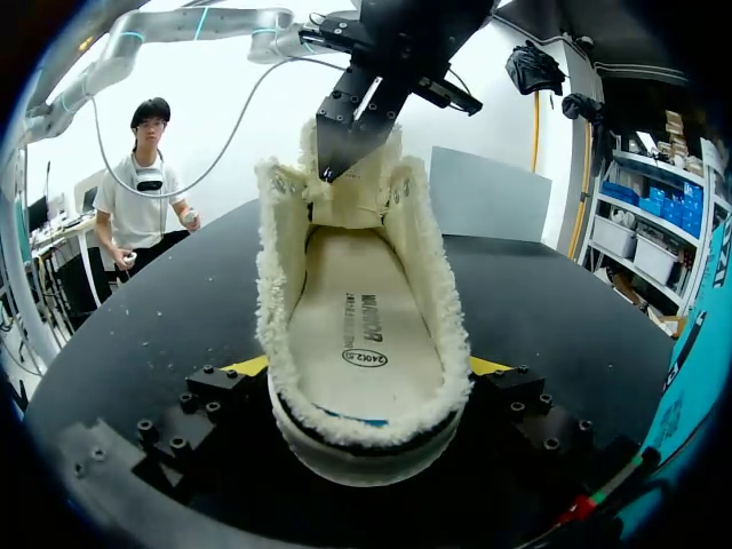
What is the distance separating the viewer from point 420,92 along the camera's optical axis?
0.13m

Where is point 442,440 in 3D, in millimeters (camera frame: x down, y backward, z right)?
(55, -62, 24)

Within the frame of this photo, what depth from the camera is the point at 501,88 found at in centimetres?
113.8

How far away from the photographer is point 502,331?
0.508ft

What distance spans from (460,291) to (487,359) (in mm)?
90

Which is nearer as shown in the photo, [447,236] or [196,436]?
[196,436]

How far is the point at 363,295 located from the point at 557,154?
2214 millimetres

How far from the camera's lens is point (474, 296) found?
200 mm

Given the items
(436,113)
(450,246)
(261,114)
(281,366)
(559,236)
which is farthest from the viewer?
(559,236)

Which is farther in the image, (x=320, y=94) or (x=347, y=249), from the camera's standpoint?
(x=320, y=94)

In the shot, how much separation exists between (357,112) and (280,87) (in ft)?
5.11

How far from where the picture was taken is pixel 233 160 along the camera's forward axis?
1.24m

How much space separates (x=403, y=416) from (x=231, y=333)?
119 millimetres

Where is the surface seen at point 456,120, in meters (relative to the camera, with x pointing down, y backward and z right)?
(-1.003, -1.281, 0.585)

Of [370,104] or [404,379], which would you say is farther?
[370,104]

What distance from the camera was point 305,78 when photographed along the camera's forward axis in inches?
43.99

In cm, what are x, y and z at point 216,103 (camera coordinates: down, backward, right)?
(-106.9, -100.9, -95.6)

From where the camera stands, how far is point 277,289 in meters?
0.09

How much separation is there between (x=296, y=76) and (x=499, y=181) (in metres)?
1.49

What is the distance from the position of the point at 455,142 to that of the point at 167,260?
163.5 cm

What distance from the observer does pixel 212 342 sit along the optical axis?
12.1cm

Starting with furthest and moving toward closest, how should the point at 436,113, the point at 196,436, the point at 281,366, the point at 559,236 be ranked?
the point at 559,236 > the point at 436,113 > the point at 281,366 > the point at 196,436

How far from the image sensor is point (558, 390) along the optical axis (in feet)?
0.32
